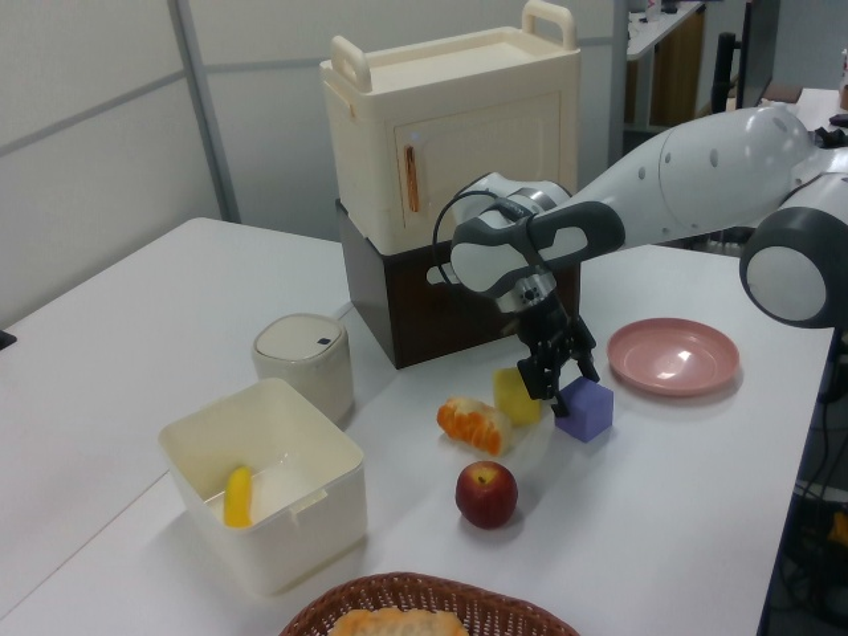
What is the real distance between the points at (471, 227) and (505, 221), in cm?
4.1
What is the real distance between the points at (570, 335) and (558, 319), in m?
0.062
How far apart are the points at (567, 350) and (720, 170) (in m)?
0.462
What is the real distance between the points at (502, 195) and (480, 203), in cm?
3.7
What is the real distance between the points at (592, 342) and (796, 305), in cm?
53.4
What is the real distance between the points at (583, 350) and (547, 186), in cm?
27.2
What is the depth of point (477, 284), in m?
0.964
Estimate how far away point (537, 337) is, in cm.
110.0
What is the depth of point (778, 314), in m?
0.676
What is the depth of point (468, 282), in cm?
97.4
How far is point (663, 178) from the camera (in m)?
0.768
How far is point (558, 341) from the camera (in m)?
1.131
